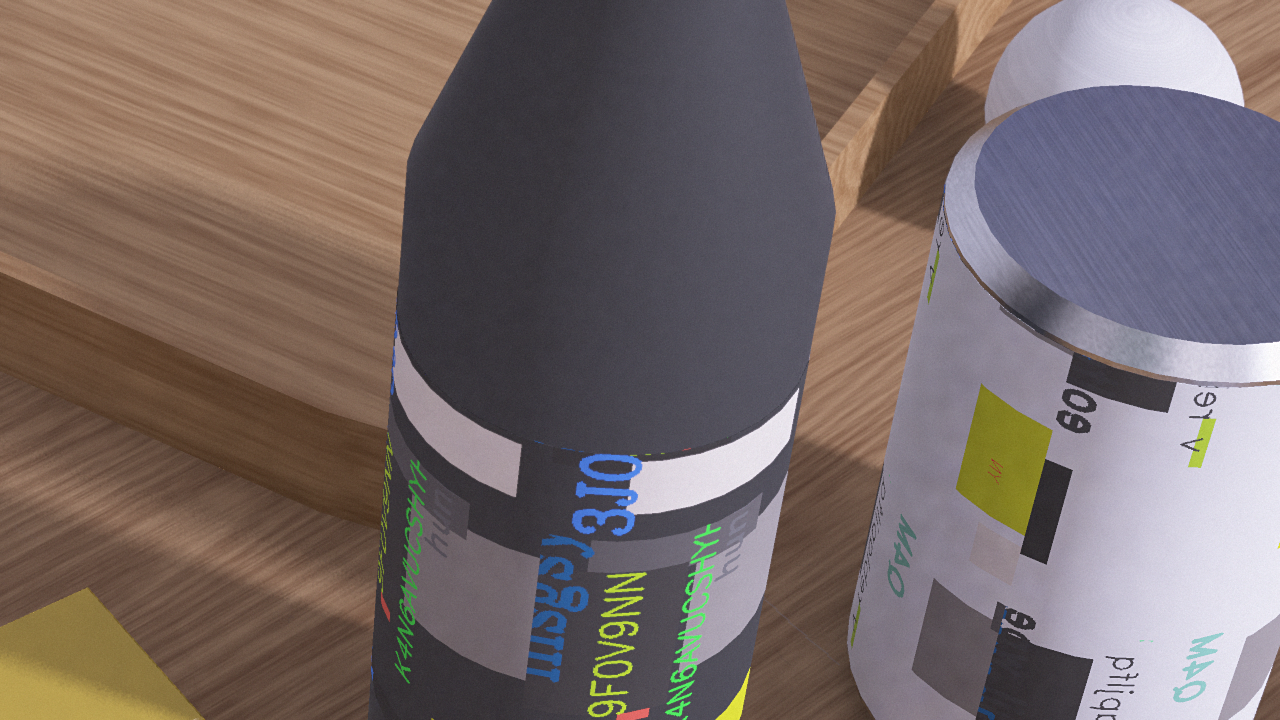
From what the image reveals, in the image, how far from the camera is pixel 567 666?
0.433 meters

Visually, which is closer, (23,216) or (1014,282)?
(1014,282)

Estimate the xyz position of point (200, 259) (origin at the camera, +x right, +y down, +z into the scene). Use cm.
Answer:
(-8.9, -2.0, 60.2)

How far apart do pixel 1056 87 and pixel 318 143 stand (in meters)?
0.156

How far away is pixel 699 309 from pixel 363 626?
163 millimetres

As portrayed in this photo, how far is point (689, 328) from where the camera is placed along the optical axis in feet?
1.288

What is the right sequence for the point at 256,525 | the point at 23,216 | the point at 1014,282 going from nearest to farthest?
the point at 1014,282, the point at 256,525, the point at 23,216

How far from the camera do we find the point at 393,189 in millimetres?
626

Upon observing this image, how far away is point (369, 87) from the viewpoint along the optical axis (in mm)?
652

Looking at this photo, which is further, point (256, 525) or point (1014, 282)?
point (256, 525)

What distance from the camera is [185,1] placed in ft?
2.196

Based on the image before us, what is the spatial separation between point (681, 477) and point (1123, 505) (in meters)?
0.087

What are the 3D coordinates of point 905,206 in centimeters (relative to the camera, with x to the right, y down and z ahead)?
(5.8, -3.3, 64.6)

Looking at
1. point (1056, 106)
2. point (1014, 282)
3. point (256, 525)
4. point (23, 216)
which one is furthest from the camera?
point (23, 216)

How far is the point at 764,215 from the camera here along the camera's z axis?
0.393 meters

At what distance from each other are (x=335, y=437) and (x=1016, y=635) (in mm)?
133

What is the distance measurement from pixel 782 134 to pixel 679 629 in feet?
0.267

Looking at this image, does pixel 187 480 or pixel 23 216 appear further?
pixel 23 216

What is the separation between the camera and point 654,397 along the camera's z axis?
0.399 m

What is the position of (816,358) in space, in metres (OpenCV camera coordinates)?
(0.036, 0.000, 0.604)

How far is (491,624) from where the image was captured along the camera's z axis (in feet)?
1.414

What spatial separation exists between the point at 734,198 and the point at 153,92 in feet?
0.925

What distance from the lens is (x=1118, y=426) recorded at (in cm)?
45.3
